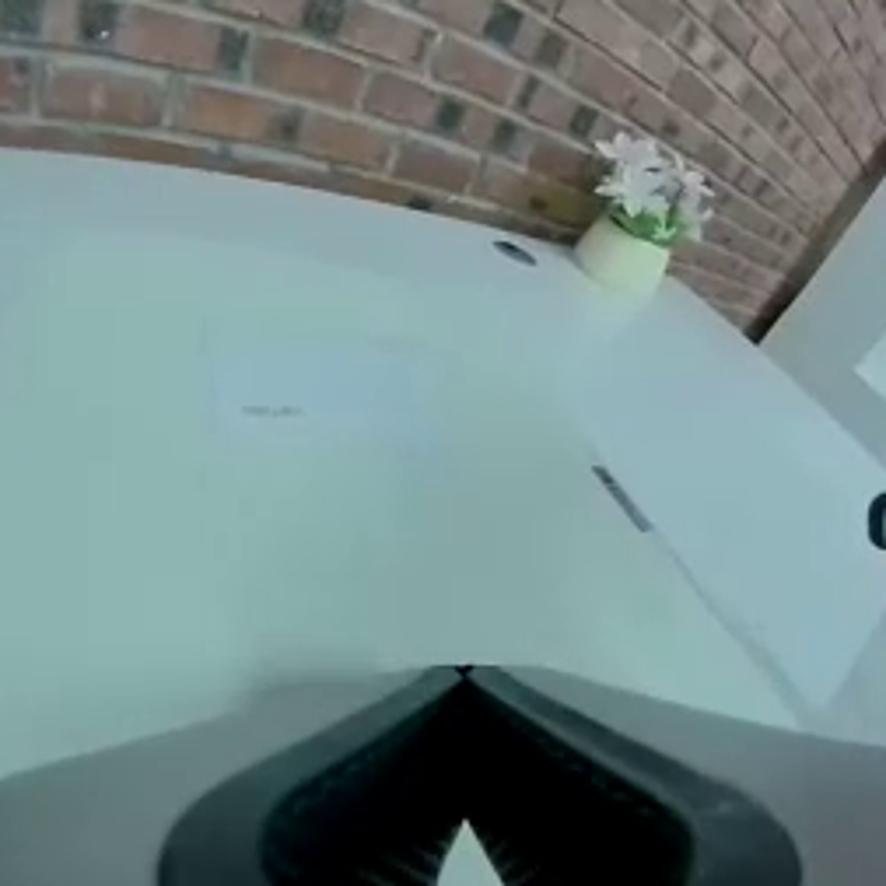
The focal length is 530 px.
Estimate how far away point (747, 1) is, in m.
0.616
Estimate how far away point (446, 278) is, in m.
0.488
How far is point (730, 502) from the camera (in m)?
0.410
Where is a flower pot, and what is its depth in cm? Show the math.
Pixel: (614, 260)
Opposite edges: (584, 239), (660, 282)
Size in pixels = √((660 - 584)² + (282 - 239)²) = 87 px
Real size ≈ 12.0 cm
Depth = focal length × real size / size in pixels = 530 × 12.0 / 87 = 73.1 cm
